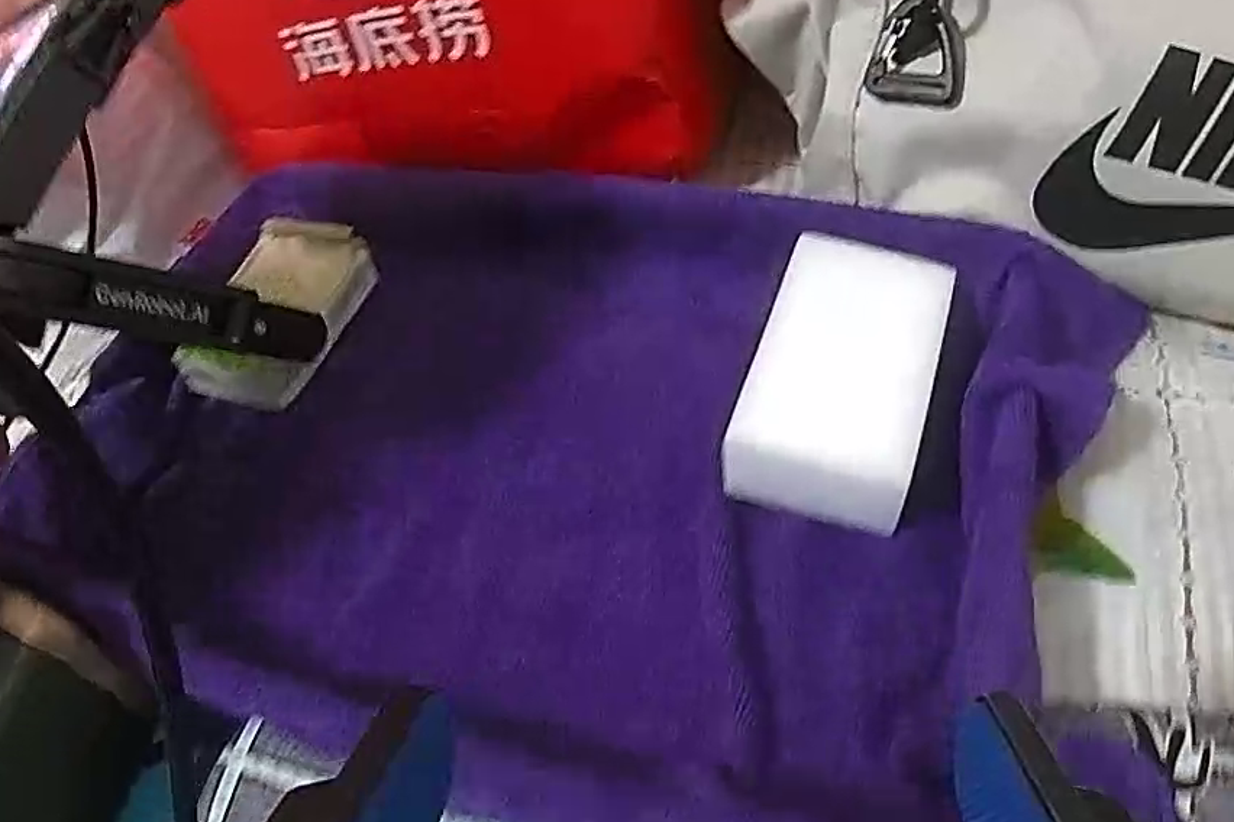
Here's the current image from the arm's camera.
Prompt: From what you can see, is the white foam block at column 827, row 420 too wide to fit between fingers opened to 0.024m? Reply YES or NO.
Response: YES

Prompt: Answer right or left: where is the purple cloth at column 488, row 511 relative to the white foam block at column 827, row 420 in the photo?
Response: Left

